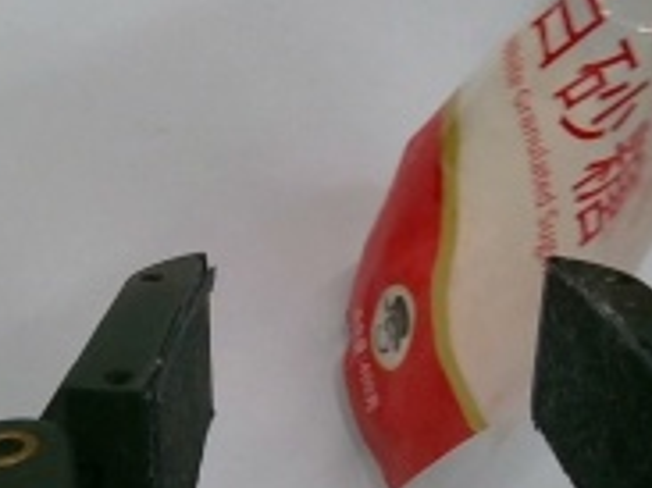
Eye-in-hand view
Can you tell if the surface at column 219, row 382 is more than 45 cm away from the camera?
No.
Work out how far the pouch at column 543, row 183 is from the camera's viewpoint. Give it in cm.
Depth: 18.2 cm.
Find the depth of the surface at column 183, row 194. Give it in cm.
25.7 cm or so.
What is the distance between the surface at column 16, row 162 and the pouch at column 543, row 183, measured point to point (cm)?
That's roughly 15.9 cm.
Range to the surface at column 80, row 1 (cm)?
It's about 29.0 cm away.
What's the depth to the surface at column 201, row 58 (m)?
Close to 0.295 m.
